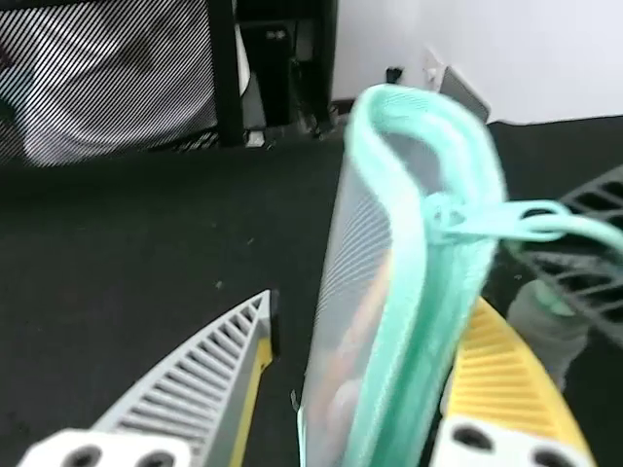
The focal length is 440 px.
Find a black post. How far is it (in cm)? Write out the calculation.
Position in the image: (228, 101)
Edges: (213, 73), (237, 71)
Size in the image = sqrt((237 - 213)^2 + (73 - 71)^2) = 24 px
True size: about 3.2 cm
Depth = focal length * true size / size in the image = 440 * 3.2 / 24 = 58.7 cm
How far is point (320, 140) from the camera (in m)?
0.49
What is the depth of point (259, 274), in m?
0.36
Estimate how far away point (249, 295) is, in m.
0.35
